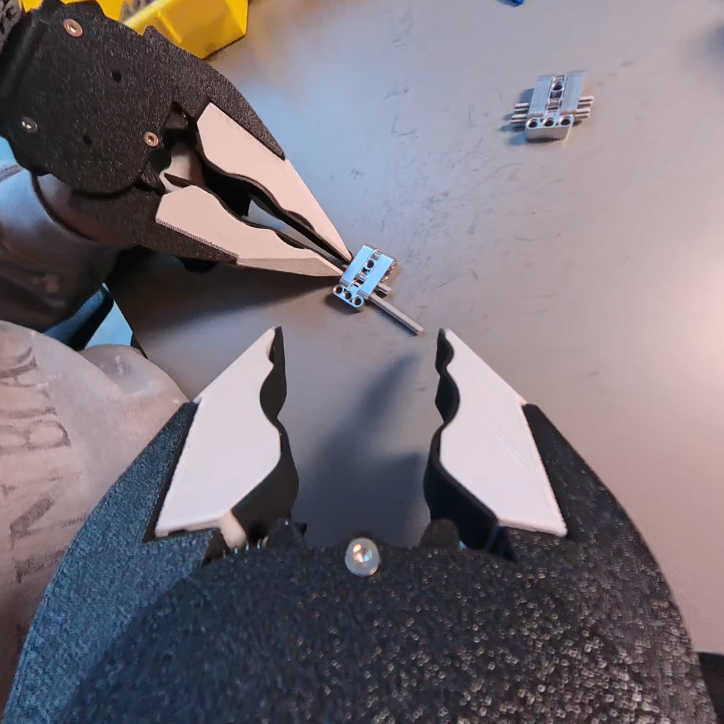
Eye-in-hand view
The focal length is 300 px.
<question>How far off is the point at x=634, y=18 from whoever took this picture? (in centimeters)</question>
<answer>17.4</answer>
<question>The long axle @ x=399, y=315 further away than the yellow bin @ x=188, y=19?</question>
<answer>No.</answer>
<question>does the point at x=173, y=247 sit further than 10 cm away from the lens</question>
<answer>Yes.</answer>
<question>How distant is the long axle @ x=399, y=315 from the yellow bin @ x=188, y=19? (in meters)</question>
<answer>0.359</answer>
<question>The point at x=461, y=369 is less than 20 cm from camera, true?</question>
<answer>Yes.</answer>
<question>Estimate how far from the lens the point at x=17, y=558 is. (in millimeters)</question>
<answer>121</answer>
